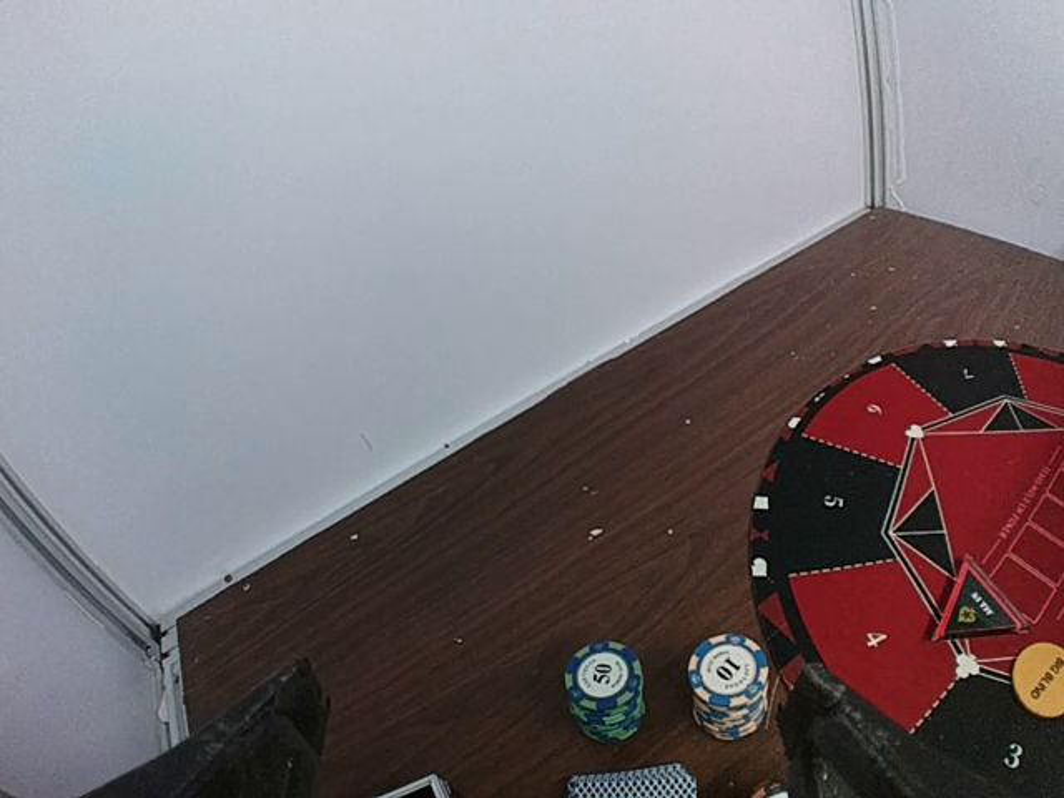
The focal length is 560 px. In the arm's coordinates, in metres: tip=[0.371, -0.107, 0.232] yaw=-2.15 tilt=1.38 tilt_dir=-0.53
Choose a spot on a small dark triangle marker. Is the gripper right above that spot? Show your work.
Small dark triangle marker: pixel (981, 610)
Going straight down, the gripper lands: below the picture
Offset right in the picture ≈ 0.219 m
Offset up in the picture ≈ 0.098 m
Picture right, in the arm's axes = (cos(yaw), sin(yaw)) = (cos(-2.15), sin(-2.15)) = (-0.547, -0.837)
Picture up, in the arm's axes = (-sin(yaw), cos(yaw)) = (0.837, -0.547)
Move = offset right × picture right + offset up × picture up = 0.219 × (-0.547, -0.837) + 0.098 × (0.837, -0.547) = (-0.038, -0.237) m
Target = tip + move = (0.371, -0.107) + (-0.038, -0.237) = (0.333, -0.344) m
Distance to move = √((-0.038)² + (-0.237)²) = 0.240 m
Lined up (within 0.02 m)? 0.240 ≥ 0.02, so no
